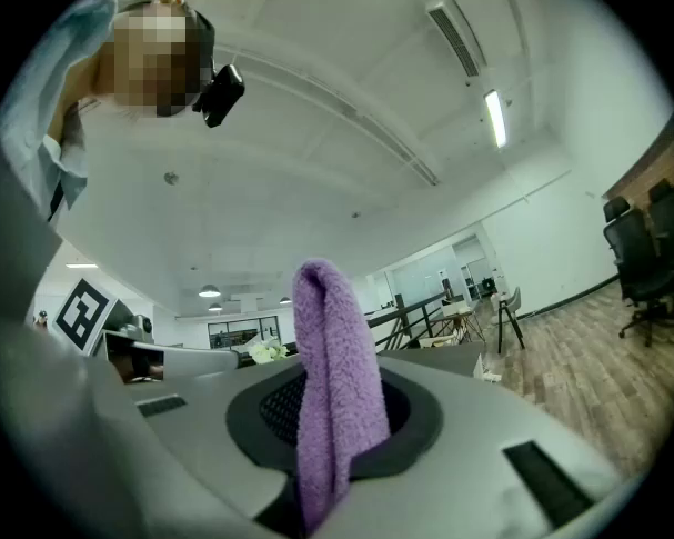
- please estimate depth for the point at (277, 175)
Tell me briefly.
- Relative to the camera, the point at (277, 175) sits at a depth of 254.8 cm.
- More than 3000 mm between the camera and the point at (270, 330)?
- Yes
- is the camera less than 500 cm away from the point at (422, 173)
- Yes
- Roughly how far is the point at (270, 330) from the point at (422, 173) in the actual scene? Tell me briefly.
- As the crow flies, the point at (270, 330) to the point at (422, 173) is 799.4 cm.
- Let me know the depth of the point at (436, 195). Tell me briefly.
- The point at (436, 195) appears at a camera distance of 344.2 cm.
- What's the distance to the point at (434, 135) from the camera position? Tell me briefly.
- In this image, the depth of the point at (434, 135) is roughly 218.5 cm.
